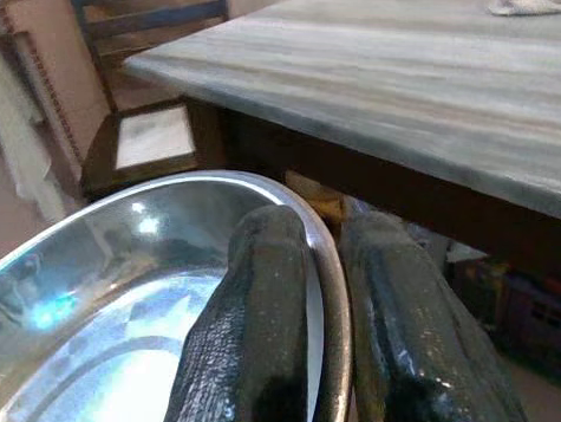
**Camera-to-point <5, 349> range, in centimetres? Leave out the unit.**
17.3

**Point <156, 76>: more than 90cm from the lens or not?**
no

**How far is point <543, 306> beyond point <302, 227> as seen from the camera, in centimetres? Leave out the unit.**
75.7

